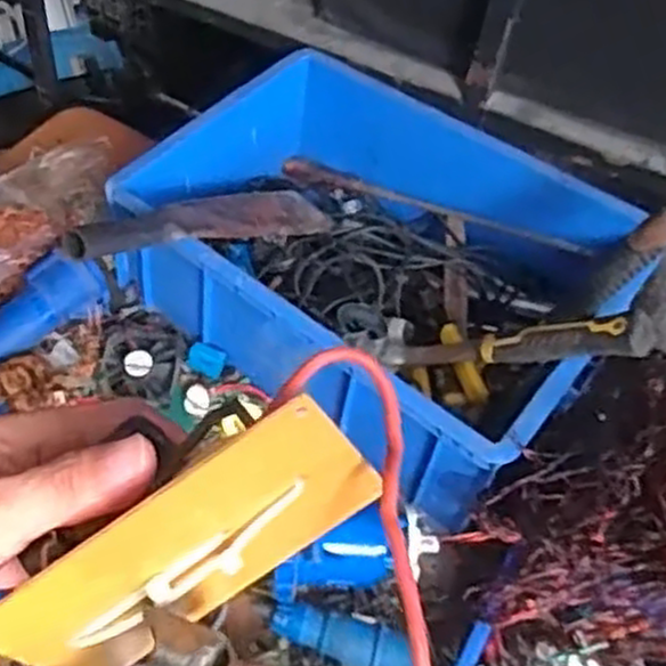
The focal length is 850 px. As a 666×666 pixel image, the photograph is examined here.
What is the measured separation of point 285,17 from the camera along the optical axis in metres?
1.10

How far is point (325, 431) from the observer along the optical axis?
259mm

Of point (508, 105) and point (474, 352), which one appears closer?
point (474, 352)

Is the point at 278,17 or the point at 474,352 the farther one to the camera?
the point at 278,17

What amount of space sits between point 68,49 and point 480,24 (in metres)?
1.01

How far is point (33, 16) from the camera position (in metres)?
1.30

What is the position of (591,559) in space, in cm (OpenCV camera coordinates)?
(20.2, 17.7, 75.8)

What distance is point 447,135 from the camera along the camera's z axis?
1.04 metres

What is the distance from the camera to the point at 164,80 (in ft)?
6.45

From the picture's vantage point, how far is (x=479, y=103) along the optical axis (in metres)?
1.01

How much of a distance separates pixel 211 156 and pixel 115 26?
0.96 meters

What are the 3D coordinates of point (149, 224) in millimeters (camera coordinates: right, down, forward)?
(-178, -106, 794)

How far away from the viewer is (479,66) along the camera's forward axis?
39.21 inches

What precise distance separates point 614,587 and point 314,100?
2.095 ft

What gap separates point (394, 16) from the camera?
1.02 metres

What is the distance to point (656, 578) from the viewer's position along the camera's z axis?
2.500 feet

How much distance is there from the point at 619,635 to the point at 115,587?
0.59m

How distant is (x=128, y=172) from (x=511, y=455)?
1.524 ft

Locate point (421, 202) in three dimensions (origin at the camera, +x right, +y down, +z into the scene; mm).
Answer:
(104, -165, 1056)

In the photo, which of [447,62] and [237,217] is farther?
[447,62]

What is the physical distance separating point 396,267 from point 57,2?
3.794 ft
